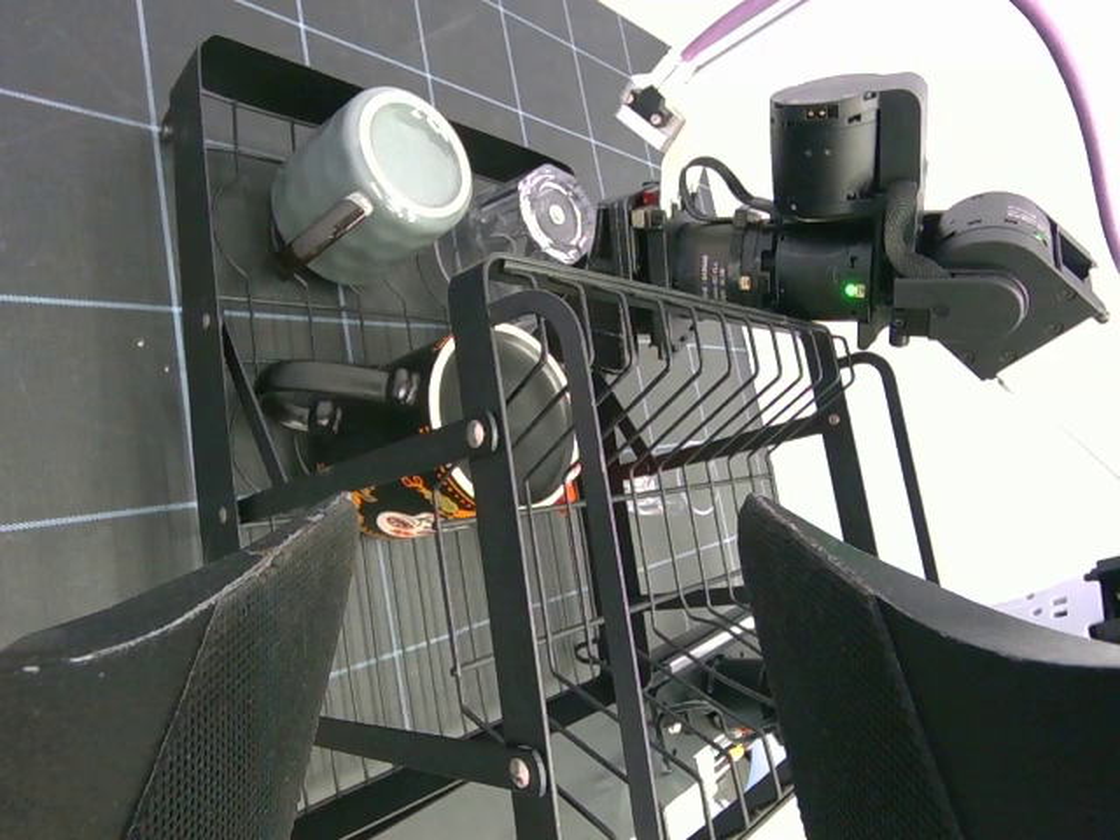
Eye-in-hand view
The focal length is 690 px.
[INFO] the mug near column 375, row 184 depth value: 350mm
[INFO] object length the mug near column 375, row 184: 124mm
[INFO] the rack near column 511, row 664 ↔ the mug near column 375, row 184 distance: 259mm
